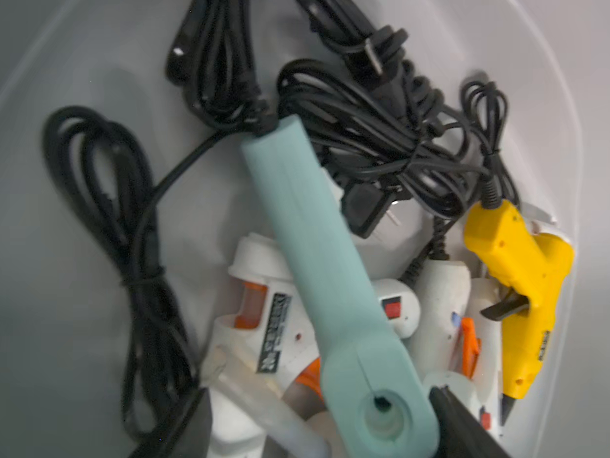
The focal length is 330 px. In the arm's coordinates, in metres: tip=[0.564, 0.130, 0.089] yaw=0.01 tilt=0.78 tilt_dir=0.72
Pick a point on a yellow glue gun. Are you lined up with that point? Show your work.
Yellow glue gun: pixel (521, 274)
Where the gripper would land, going straight down: (317, 406)
Error right in the picture ≈ 0.171 m
Error up in the picture ≈ 0.019 m
Picture right, in the arm's axes = (cos(yaw), sin(yaw)) = (cos(0.01), sin(0.01)) = (1.000, 0.010)
Picture up, in the arm's axes = (-sin(yaw), cos(yaw)) = (-0.010, 1.000)
Move = error right · picture right + error up · picture up = 0.171 · (1.000, 0.010) + 0.019 · (-0.010, 1.000) = (0.171, 0.021) m
New position = tip + move = (0.564, 0.130) + (0.171, 0.021) = (0.735, 0.151) m
Distance to move = √(0.171² + 0.021²) = 0.172 m
Lined up (within 0.02 m)? 0.172 ≥ 0.02, so no
